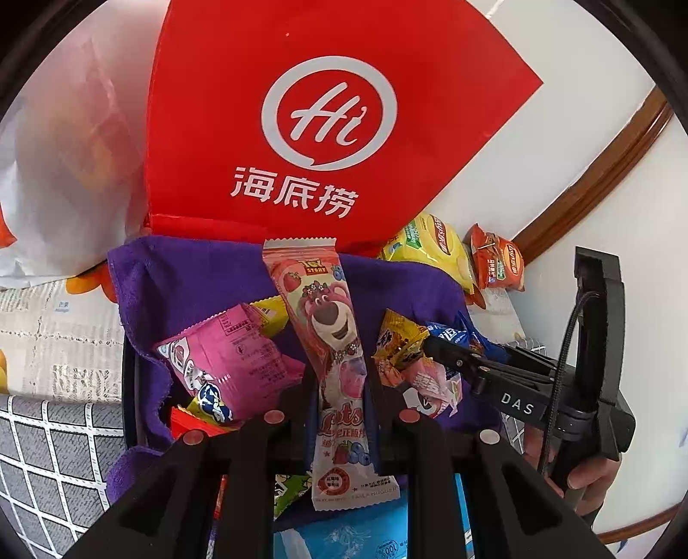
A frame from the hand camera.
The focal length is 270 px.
depth check: point [199, 200] beyond point [212, 150]? Yes or no?
yes
Of point [226, 411] and point [114, 326], which lies nearer to the camera?
point [226, 411]
Need depth of point [425, 196] from the camera. A rough figure will do. Write numbers in words.
twenty centimetres
What distance is point [316, 301] from the camera at? A rough figure will do. Write numbers in words.
ten centimetres
Work out how far point [378, 164] is from the camera's viewpoint. A rough figure will do. Write numbers in words.
seventeen centimetres
I need the actual distance from point [199, 200] to point [316, 301], not the on-screen one. A rough figure will do. Write numbers in words.
fourteen centimetres
